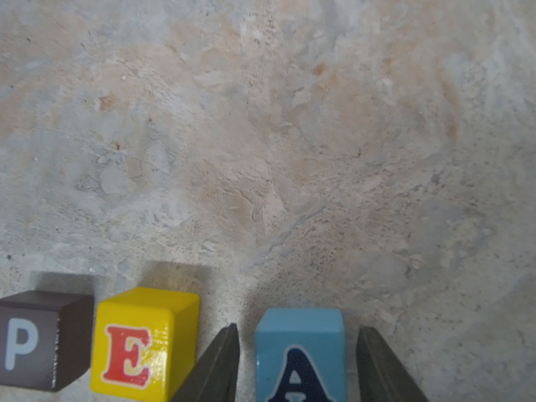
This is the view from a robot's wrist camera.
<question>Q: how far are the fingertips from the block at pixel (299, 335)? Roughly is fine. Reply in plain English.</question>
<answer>It measures 1 centimeter.</answer>
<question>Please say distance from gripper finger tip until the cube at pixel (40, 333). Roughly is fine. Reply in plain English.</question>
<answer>roughly 10 centimeters</answer>
